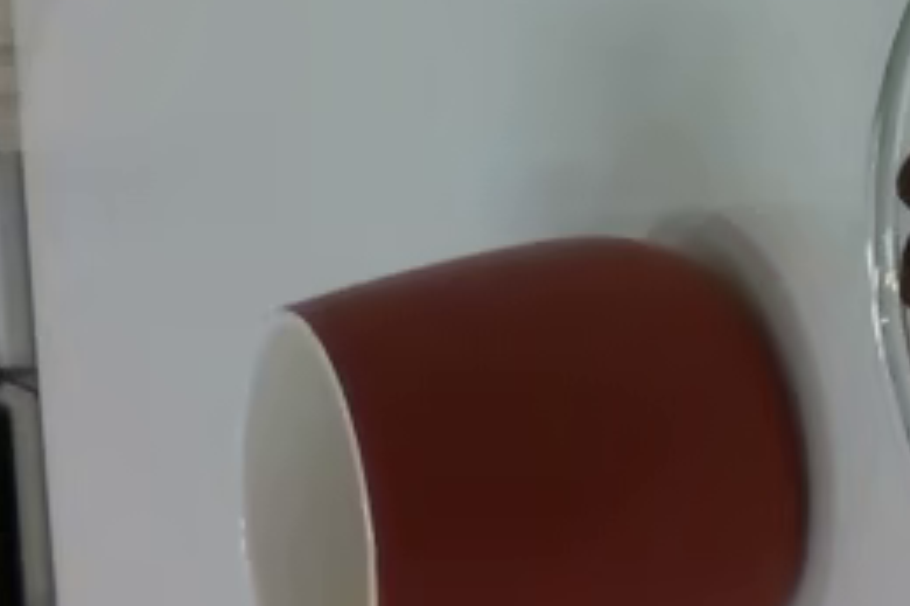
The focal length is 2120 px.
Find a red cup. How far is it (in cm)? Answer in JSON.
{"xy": [530, 478], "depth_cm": 37.1}
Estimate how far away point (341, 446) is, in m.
0.409
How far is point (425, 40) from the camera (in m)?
0.557
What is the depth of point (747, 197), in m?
0.420
